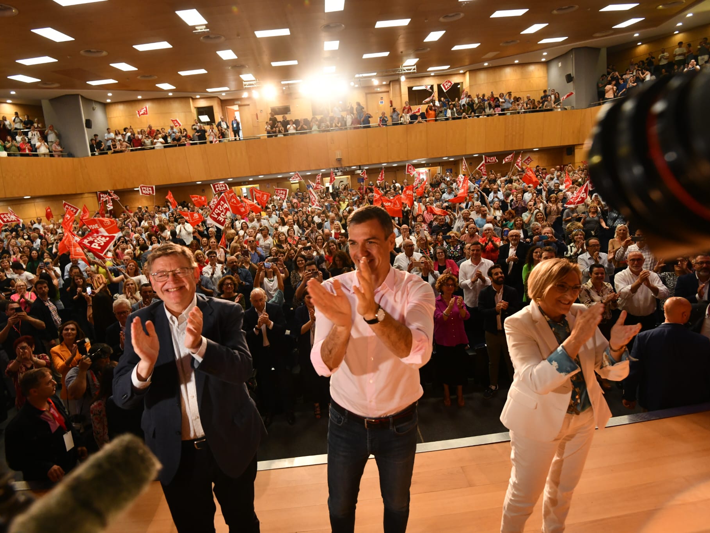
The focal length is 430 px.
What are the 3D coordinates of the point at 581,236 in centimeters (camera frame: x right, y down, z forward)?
(328, -44, 634)

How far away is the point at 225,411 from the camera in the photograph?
1.87 meters

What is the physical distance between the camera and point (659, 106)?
0.62 meters

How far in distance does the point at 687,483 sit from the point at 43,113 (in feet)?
82.8

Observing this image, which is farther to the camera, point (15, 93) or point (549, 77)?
point (549, 77)

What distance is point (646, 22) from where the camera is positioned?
670 inches

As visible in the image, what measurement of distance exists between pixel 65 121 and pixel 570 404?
75.4 ft

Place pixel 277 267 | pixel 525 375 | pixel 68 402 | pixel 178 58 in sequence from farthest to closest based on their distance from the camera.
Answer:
pixel 178 58, pixel 277 267, pixel 68 402, pixel 525 375

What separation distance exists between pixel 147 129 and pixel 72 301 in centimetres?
1815

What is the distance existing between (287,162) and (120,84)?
7.63m

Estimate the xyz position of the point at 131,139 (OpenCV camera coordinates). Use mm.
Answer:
(-10311, -5844, 19269)

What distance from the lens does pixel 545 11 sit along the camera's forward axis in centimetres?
1408

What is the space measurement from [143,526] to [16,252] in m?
9.62

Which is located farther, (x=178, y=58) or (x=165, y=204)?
(x=165, y=204)

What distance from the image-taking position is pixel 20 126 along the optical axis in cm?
1783

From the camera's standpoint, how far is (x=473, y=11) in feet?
43.5

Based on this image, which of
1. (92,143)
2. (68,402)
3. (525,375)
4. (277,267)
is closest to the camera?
(525,375)

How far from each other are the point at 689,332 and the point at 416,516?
2.56m

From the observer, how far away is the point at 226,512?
79.5 inches

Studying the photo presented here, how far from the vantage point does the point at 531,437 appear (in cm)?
193

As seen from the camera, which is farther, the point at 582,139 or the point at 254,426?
the point at 582,139

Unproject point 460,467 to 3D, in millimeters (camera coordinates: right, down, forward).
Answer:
(671, 1280, 2751)

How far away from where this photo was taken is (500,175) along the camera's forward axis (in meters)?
22.0
